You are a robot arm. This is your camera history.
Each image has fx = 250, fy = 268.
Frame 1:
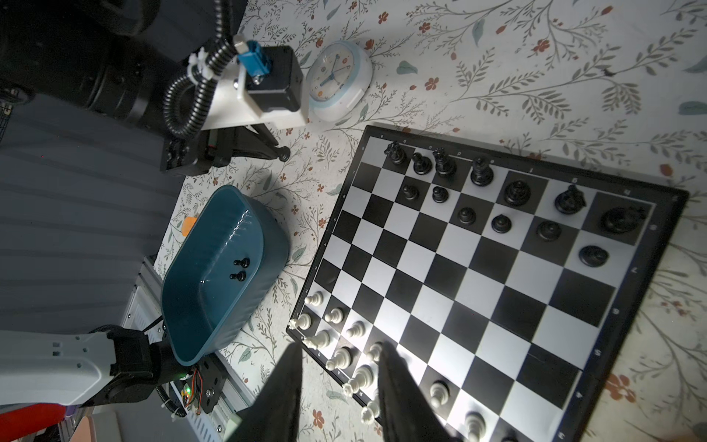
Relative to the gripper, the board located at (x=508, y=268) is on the right.
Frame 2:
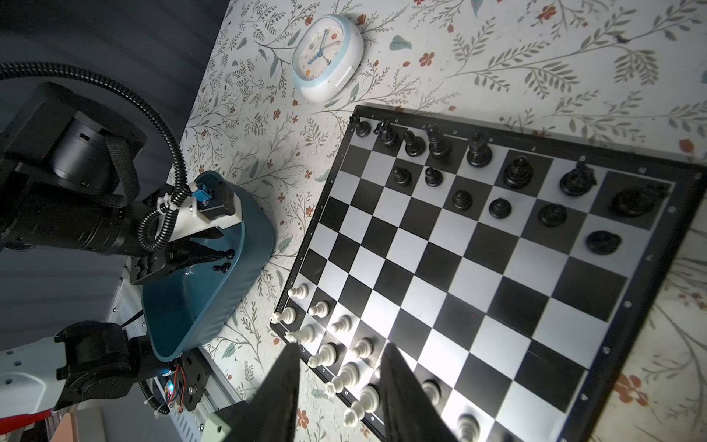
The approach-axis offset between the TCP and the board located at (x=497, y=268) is 3.9 inches.
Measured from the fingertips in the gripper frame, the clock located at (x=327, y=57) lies 0.6 inches left, 4.5 inches up and 12.5 inches forward.
